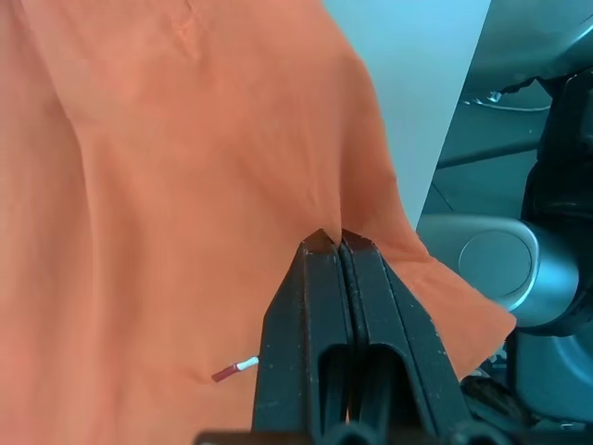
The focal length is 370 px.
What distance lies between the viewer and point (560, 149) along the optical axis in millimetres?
290

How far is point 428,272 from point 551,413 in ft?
1.872

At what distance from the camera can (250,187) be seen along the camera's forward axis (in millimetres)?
106

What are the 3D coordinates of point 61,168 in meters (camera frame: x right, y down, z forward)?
(-0.081, -0.020, 0.126)

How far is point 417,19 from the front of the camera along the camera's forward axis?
0.178 meters

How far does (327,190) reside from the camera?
0.087 metres

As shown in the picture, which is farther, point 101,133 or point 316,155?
point 101,133

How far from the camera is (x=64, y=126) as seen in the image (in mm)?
126

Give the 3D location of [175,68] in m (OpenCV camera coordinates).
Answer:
(-0.037, -0.049, 0.112)

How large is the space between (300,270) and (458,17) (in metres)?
0.172

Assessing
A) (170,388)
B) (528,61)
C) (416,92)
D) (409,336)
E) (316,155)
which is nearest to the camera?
(409,336)

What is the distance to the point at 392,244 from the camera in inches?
4.04

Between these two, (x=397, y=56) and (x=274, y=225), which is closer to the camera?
(x=274, y=225)

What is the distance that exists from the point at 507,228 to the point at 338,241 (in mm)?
261

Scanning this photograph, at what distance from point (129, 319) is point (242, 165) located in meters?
0.064

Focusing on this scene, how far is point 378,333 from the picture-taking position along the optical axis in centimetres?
6.2

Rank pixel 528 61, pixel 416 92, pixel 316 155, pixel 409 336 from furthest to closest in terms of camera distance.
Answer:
1. pixel 528 61
2. pixel 416 92
3. pixel 316 155
4. pixel 409 336

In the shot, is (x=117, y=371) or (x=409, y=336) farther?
(x=117, y=371)

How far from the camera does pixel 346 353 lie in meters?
0.062

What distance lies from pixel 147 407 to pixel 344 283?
89mm

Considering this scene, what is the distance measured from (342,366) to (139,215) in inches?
3.42

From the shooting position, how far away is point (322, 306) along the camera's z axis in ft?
0.217

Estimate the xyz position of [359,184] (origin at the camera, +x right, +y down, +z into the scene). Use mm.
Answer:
(17, -11, 94)
